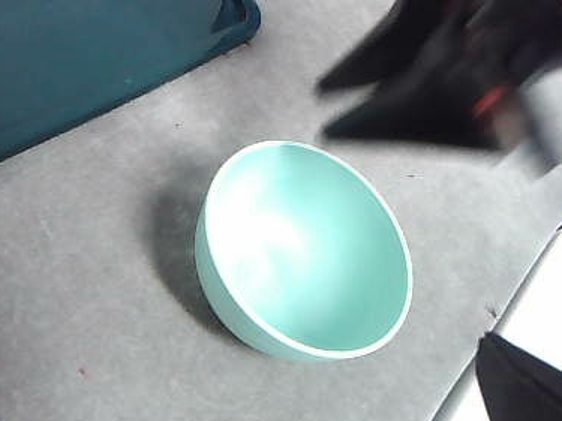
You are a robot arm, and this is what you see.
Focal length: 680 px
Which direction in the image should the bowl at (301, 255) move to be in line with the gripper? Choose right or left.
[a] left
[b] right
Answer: a
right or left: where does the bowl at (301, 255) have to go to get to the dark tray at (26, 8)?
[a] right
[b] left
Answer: b
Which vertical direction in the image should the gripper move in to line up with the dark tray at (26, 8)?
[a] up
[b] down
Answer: a
